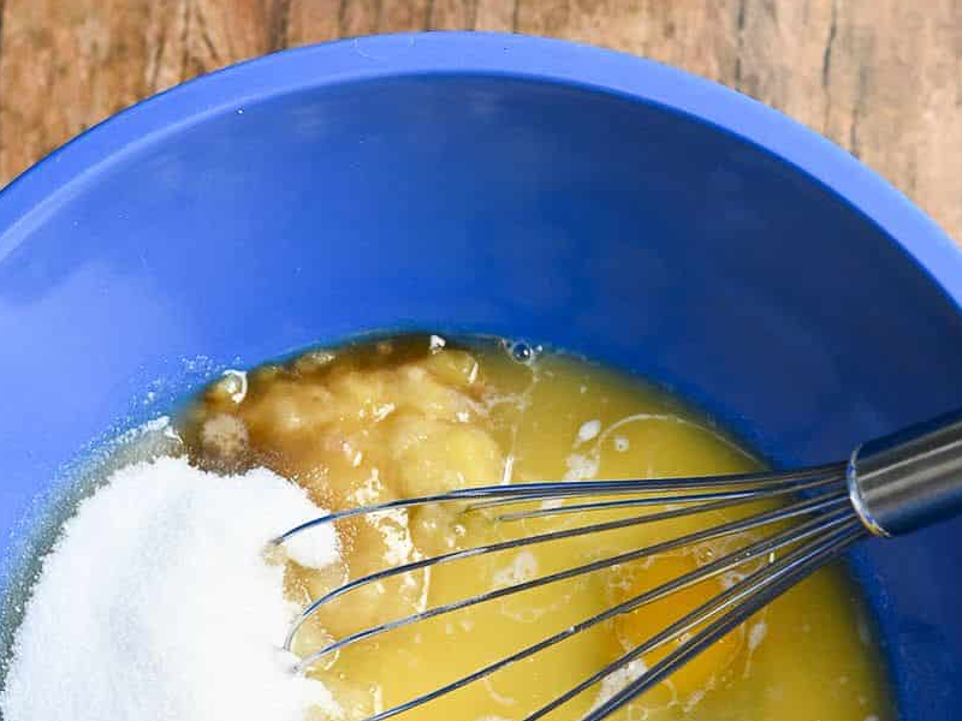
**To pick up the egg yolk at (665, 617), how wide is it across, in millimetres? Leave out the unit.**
34

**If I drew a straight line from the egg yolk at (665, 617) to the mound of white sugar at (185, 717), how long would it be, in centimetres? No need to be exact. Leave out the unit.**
12

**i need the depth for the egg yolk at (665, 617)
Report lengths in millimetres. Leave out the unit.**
604

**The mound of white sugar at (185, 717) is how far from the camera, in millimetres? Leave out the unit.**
567

